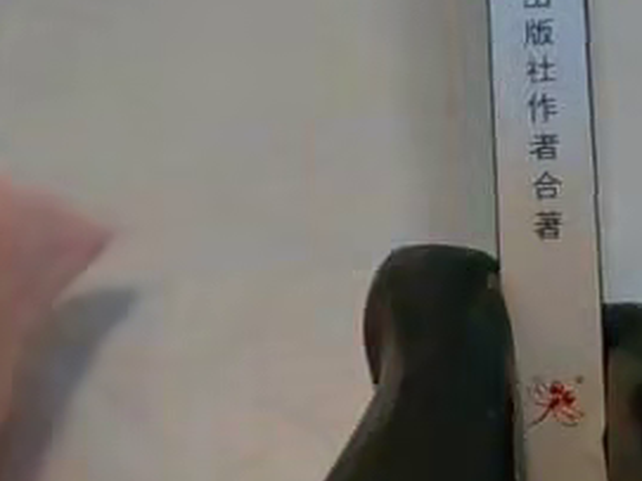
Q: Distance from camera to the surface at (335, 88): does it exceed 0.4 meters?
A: yes
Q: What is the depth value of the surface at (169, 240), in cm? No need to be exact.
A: approximately 50 centimeters
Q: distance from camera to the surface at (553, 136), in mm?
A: approximately 88 millimeters
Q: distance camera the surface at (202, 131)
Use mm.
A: approximately 605 millimeters
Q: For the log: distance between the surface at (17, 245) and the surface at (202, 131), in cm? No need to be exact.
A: approximately 27 centimeters
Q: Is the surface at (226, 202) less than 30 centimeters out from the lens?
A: no
